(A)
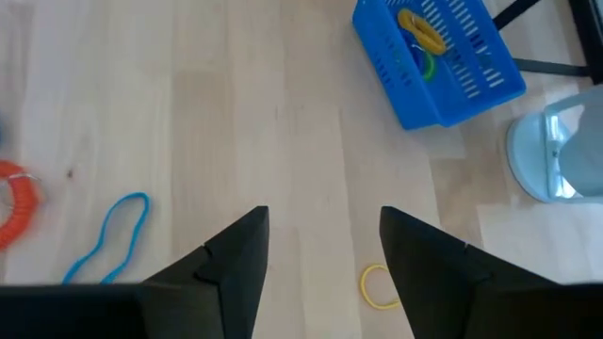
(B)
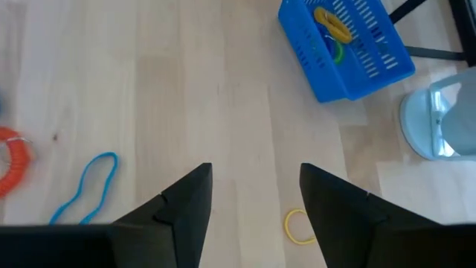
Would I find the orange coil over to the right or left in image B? Left.
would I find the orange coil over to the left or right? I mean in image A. Left.
